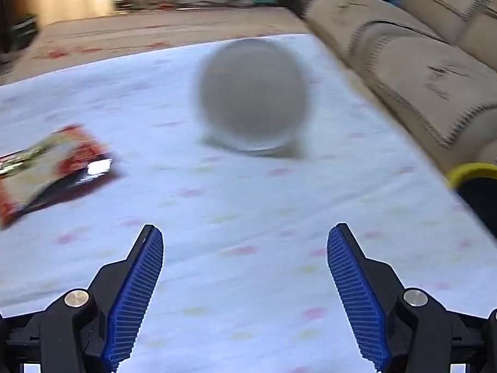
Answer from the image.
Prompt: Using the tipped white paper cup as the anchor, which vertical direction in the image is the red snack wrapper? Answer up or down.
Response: down

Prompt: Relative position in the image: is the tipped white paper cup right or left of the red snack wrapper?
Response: right

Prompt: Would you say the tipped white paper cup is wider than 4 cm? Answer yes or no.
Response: Yes.

